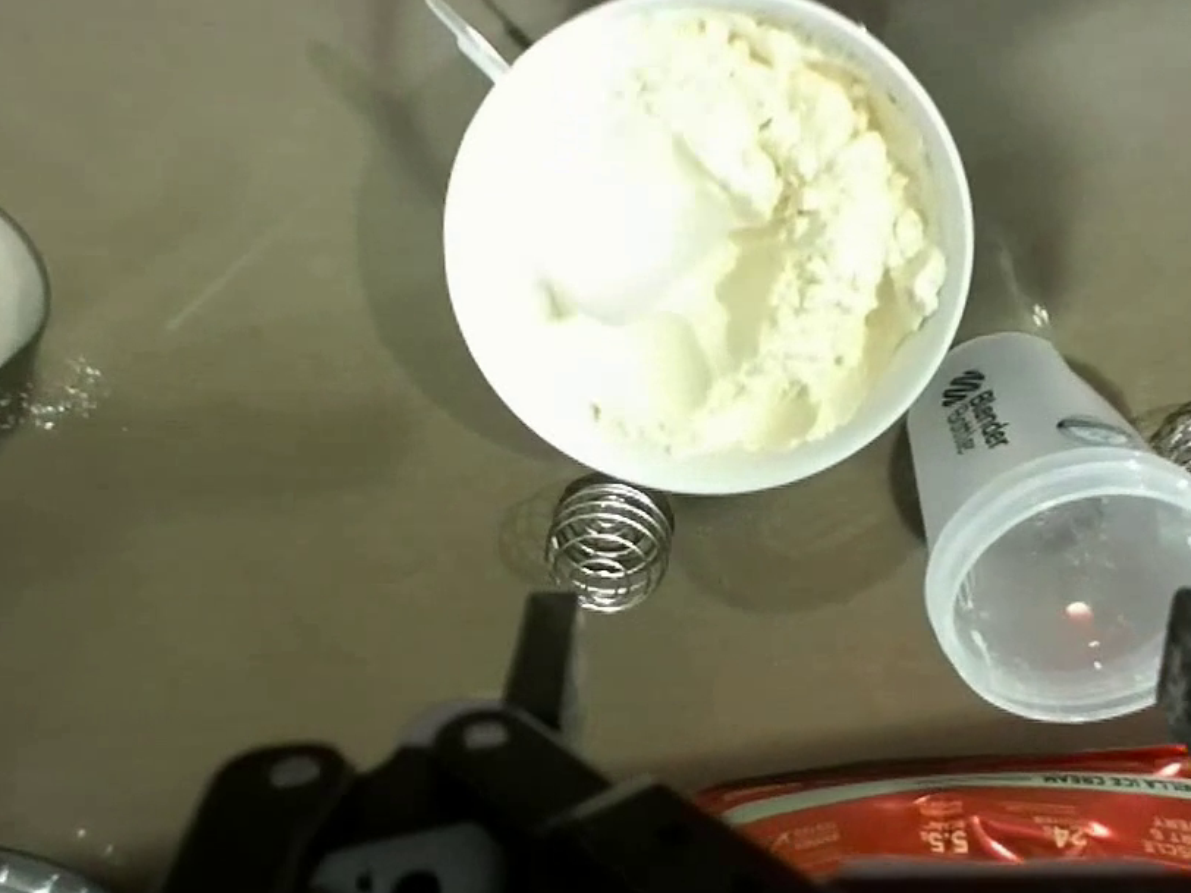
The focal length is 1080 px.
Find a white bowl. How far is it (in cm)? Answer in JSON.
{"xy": [571, 57], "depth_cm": 30.9}
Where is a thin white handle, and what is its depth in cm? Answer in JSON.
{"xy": [473, 43], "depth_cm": 36.7}
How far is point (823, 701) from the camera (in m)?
0.521
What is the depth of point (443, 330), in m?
0.425
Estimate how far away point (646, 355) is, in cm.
36.7
